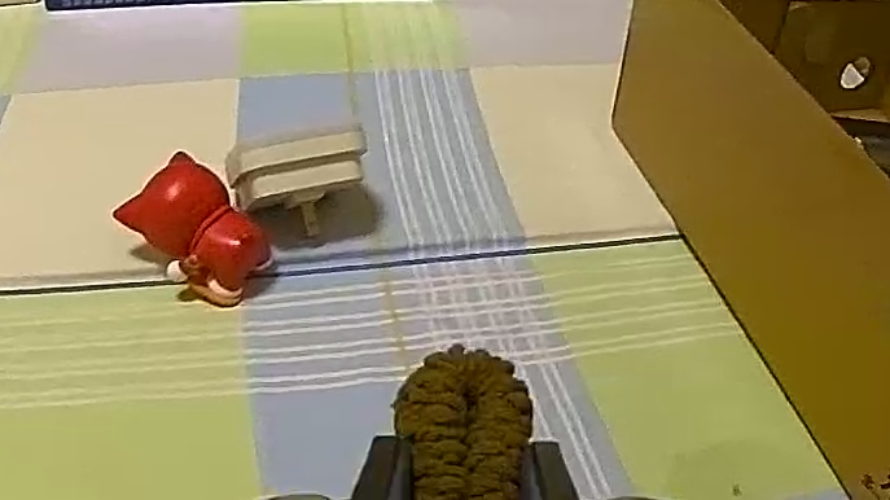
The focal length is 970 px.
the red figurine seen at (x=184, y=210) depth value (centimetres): 42.3
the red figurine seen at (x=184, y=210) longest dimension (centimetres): 6.4
